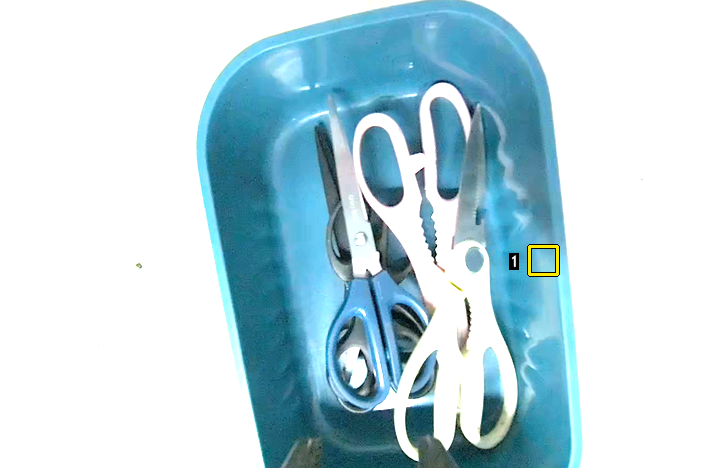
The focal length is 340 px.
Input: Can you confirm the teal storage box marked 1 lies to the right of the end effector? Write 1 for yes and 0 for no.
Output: 1
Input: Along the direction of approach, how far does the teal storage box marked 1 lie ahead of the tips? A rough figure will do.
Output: 9 cm
